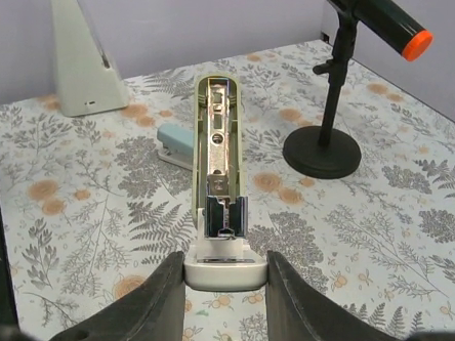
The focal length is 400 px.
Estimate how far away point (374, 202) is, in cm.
53.4
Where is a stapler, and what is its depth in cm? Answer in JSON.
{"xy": [222, 263], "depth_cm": 13.1}
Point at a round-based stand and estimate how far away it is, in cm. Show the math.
Pixel: (334, 161)
Edges: (284, 147), (360, 159)
Span in pixels = sqrt((360 - 284)^2 + (159 - 147)^2) = 77 px
Physical span: about 11.0 cm
Depth = focal length * physical span / span in pixels = 400 * 11.0 / 77 = 57.1 cm
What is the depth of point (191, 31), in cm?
80.5
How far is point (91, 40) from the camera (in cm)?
60.2
